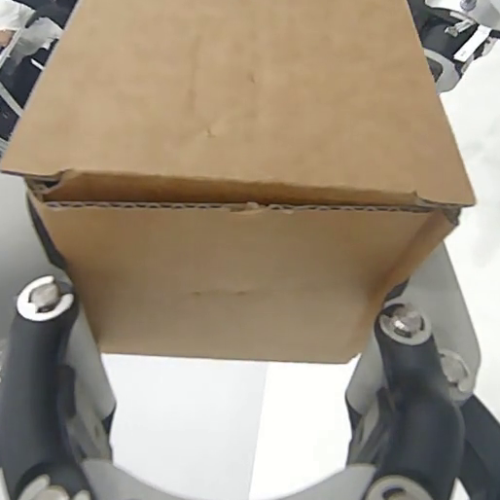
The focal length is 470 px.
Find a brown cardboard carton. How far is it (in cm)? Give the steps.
Pixel: (234, 148)
Edge pixels: (8, 147), (465, 174)
Size in pixels = √((465 − 8)² + (174 − 147)²) = 458 px
Physical size ≈ 8.2 cm
Depth = focal length × physical size / size in pixels = 470 × 8.2 / 458 = 8.4 cm
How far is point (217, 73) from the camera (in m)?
0.095
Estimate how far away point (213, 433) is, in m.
1.451
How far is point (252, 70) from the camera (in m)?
0.096
